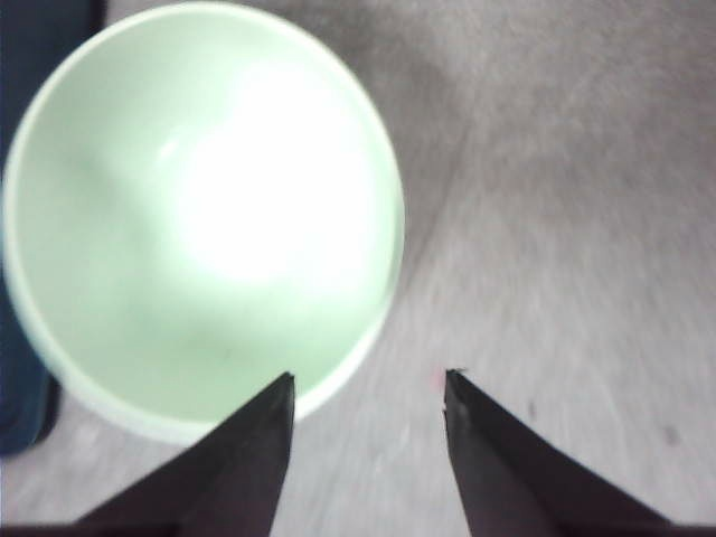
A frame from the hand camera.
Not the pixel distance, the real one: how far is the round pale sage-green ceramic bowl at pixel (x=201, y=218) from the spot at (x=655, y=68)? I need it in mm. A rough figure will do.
189

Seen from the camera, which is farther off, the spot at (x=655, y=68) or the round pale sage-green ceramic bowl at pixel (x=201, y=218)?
round pale sage-green ceramic bowl at pixel (x=201, y=218)

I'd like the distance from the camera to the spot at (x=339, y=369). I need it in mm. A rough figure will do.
170

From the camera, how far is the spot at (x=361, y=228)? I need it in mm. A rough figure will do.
199

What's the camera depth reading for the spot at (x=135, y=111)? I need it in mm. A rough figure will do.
196

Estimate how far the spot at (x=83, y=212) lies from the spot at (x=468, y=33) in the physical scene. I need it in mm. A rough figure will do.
164

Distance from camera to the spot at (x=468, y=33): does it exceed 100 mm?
Yes.

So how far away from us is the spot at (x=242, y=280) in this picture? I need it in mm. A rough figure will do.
219

